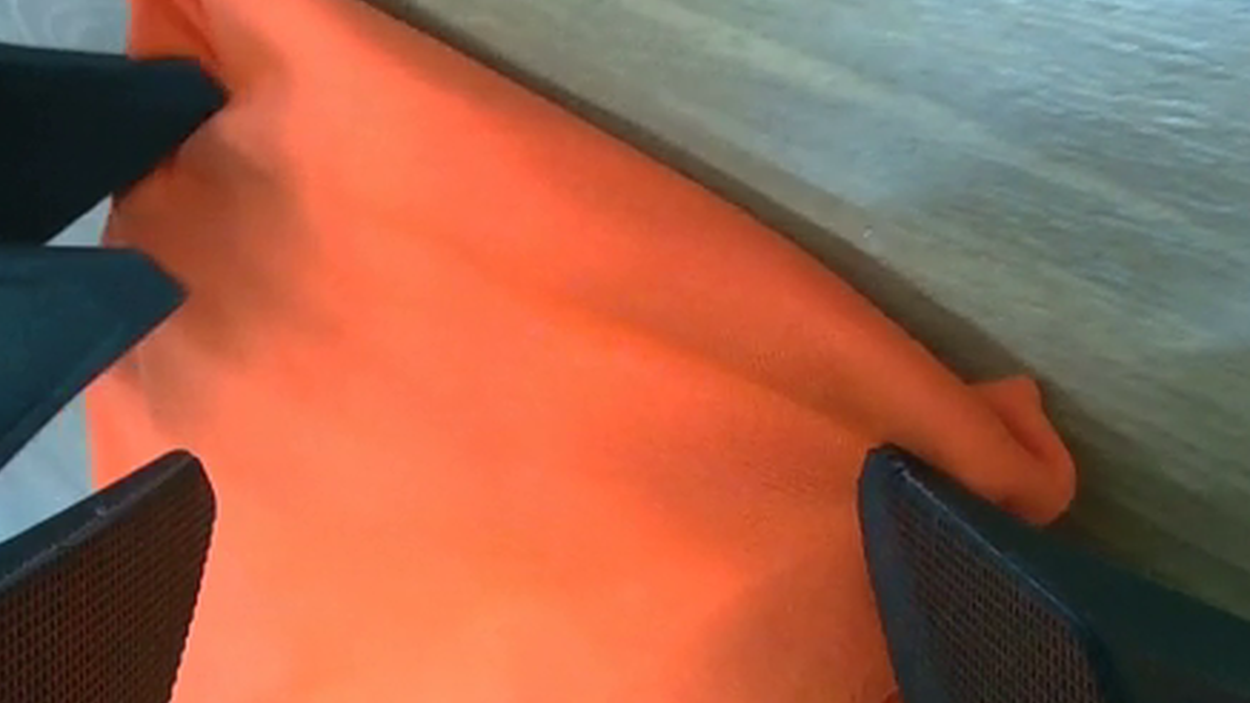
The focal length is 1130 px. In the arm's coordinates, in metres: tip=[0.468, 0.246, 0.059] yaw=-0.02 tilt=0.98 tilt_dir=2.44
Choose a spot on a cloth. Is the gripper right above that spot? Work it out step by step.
Cloth: pixel (530, 690)
Going straight down, the gripper lands at: (666, 419)
Offset right in the image ≈ -0.027 m
Offset up in the image ≈ -0.059 m
Image right, in the arm's axes = (cos(yaw), sin(yaw)) = (cos(-0.02), sin(-0.02)) = (1.000, -0.020)
Image up, in the arm's axes = (-sin(yaw), cos(yaw)) = (0.020, 1.000)
Move = offset right * image right + offset up * image up = -0.027 * (1.000, -0.020) + (-0.059) * (0.020, 1.000) = (-0.028, -0.058) m
New position = tip + move = (0.468, 0.246) + (-0.028, -0.058) = (0.440, 0.188) m
Distance to move = sqrt((-0.028)^2 + (-0.058)^2) = 0.064 m
Lined up (within 0.02 m)? 0.064 >= 0.02, so no
